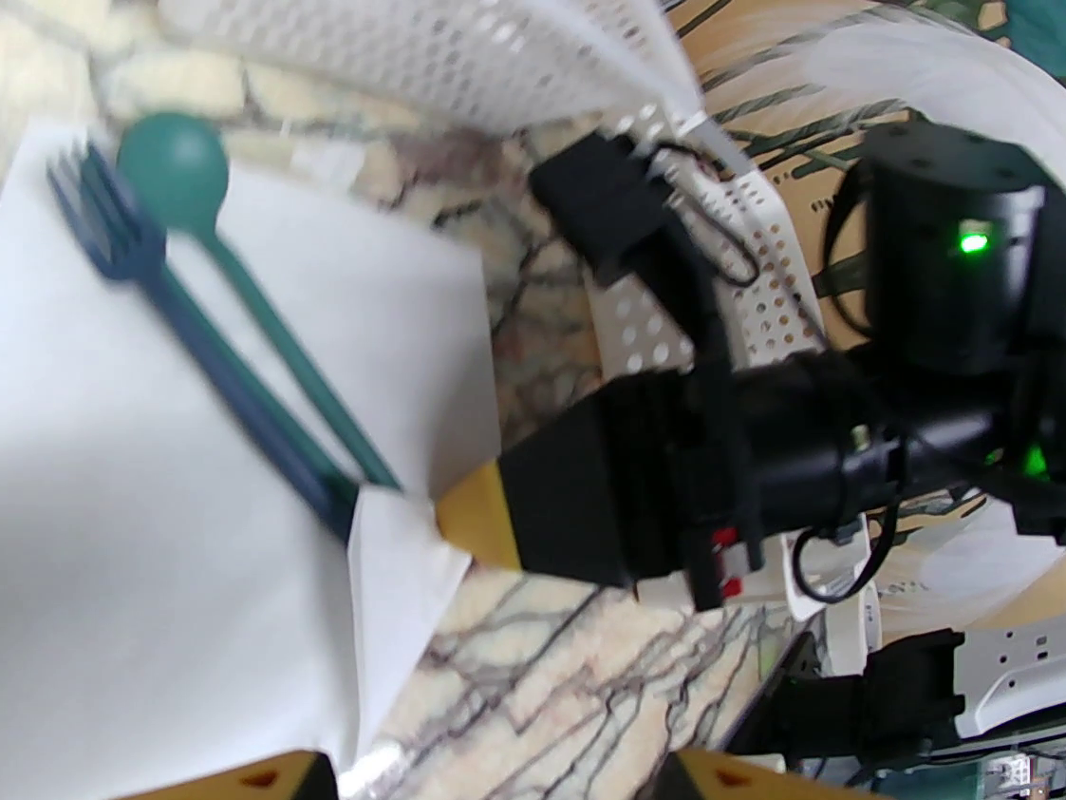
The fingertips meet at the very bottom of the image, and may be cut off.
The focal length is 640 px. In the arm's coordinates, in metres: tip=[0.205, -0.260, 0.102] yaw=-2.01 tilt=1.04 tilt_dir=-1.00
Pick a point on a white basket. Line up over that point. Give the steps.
White basket: pixel (501, 66)
Where the gripper would land: (235, 717)
Offset right in the picture ≈ 0.042 m
Offset up in the picture ≈ 0.238 m
Picture right, in the arm's axes = (cos(yaw), sin(yaw)) = (cos(-2.01), sin(-2.01)) = (-0.425, -0.905)
Picture up, in the arm's axes = (-sin(yaw), cos(yaw)) = (0.905, -0.425)
Move = offset right * picture right + offset up * picture up = 0.042 * (-0.425, -0.905) + 0.238 * (0.905, -0.425) = (0.198, -0.139) m
New position = tip + move = (0.205, -0.260) + (0.198, -0.139) = (0.403, -0.399) m
Distance to move = sqrt(0.198^2 + (-0.139)^2) = 0.242 m
Lined up to begin with (within 0.02 m)? 0.242 >= 0.02, so no
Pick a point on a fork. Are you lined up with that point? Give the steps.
Fork: pixel (113, 228)
Where the gripper would land: (235, 717)
Offset right in the picture ≈ -0.064 m
Offset up in the picture ≈ 0.125 m
Picture right, in the arm's axes = (cos(yaw), sin(yaw)) = (cos(-2.01), sin(-2.01)) = (-0.425, -0.905)
Picture up, in the arm's axes = (-sin(yaw), cos(yaw)) = (0.905, -0.425)
Move = offset right * picture right + offset up * picture up = -0.064 * (-0.425, -0.905) + 0.125 * (0.905, -0.425) = (0.140, 0.005) m
New position = tip + move = (0.205, -0.260) + (0.140, 0.005) = (0.345, -0.255) m
Distance to move = sqrt(0.140^2 + 0.005^2) = 0.140 m
Lined up (within 0.02 m)? 0.140 >= 0.02, so no
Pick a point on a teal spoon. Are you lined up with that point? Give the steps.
Teal spoon: pixel (172, 157)
Where the gripper would land: (235, 717)
Offset right in the picture ≈ -0.057 m
Offset up in the picture ≈ 0.149 m
Picture right, in the arm's axes = (cos(yaw), sin(yaw)) = (cos(-2.01), sin(-2.01)) = (-0.425, -0.905)
Picture up, in the arm's axes = (-sin(yaw), cos(yaw)) = (0.905, -0.425)
Move = offset right * picture right + offset up * picture up = -0.057 * (-0.425, -0.905) + 0.149 * (0.905, -0.425) = (0.159, -0.012) m
New position = tip + move = (0.205, -0.260) + (0.159, -0.012) = (0.364, -0.272) m
Distance to move = sqrt(0.159^2 + (-0.012)^2) = 0.159 m
Lined up (within 0.02 m)? 0.159 >= 0.02, so no
